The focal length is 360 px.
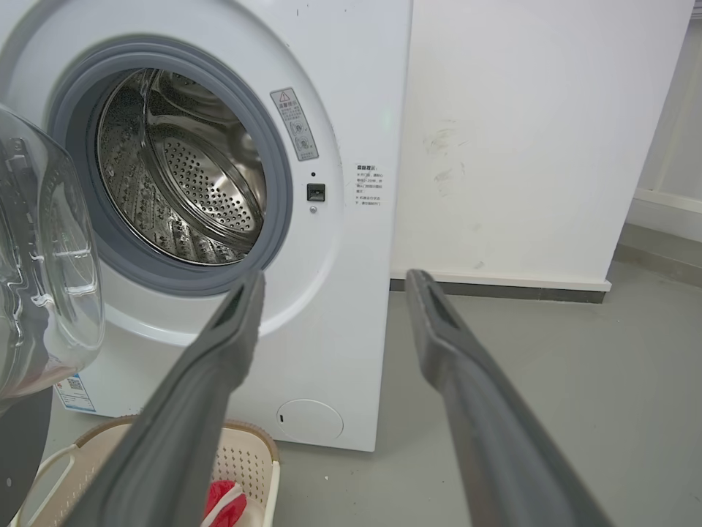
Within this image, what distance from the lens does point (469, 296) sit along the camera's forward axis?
45.39 inches

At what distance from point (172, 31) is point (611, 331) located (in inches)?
46.98

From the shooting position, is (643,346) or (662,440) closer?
(662,440)

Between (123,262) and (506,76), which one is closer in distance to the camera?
(123,262)

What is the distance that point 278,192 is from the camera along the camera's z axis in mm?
454

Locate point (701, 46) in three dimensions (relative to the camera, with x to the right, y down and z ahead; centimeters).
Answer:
(111.2, -68.7, 113.7)

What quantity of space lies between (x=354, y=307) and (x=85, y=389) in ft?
1.80

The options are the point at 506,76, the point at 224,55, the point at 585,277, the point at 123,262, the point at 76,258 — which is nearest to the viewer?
the point at 76,258

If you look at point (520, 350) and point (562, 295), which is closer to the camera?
point (520, 350)

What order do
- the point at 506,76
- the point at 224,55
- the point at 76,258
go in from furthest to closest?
the point at 506,76, the point at 224,55, the point at 76,258

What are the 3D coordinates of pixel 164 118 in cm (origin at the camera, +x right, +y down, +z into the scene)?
(-41.6, -32.2, 77.1)

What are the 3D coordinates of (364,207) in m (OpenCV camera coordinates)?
(0.015, -0.067, 0.434)

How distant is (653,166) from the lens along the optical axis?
4.436 feet

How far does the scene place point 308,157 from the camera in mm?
431

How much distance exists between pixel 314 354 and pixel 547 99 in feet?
2.74

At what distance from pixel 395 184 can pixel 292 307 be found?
22.9 centimetres

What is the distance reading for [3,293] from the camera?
244 millimetres

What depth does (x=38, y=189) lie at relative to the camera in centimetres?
29.3

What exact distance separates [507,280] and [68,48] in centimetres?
111.0

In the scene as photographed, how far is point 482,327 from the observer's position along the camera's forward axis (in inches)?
40.06

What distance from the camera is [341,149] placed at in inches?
16.00

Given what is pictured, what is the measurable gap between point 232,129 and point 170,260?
0.36 metres

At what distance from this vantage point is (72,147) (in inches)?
18.16
